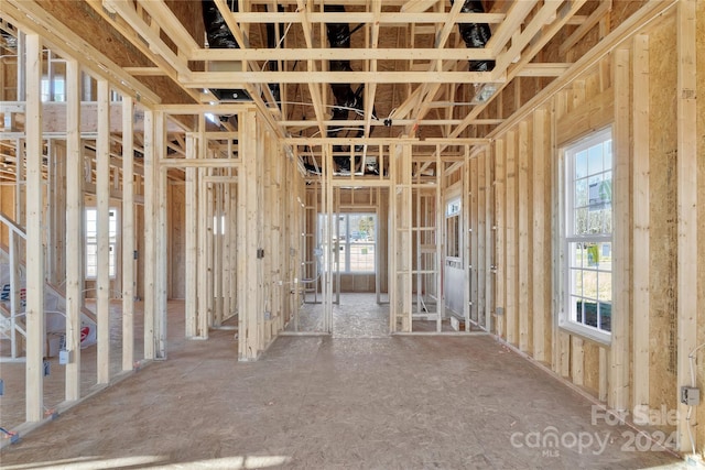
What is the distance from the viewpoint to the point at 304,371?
13.3ft

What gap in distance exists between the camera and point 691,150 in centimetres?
246

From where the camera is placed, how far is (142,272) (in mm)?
9133

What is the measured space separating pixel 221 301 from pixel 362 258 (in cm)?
493

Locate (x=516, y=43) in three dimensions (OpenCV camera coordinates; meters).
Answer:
(1.40, -1.64, 3.08)

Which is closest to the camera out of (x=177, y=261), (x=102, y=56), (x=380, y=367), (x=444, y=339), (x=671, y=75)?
(x=671, y=75)

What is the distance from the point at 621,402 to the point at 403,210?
3.62 meters

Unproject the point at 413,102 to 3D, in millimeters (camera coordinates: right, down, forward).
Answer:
(811, -1754, 4781)

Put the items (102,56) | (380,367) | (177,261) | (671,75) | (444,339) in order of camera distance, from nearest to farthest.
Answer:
(671,75), (102,56), (380,367), (444,339), (177,261)

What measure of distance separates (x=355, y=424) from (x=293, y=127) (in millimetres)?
4766

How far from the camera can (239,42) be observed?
10.5 ft

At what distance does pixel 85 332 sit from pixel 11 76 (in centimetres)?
518

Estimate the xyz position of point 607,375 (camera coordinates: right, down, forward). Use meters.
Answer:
(2.29, 1.26, 3.23)

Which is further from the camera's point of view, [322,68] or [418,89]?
[418,89]

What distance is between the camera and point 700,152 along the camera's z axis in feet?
7.99

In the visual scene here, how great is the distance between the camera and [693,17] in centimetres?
244

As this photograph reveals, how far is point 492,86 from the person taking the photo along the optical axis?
3.91 m

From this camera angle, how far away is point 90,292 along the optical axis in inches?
372

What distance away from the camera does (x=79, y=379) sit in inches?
131

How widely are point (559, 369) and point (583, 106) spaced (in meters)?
2.72

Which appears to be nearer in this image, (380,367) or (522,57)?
(522,57)

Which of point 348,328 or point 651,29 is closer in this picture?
point 651,29

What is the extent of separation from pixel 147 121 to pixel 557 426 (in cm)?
530
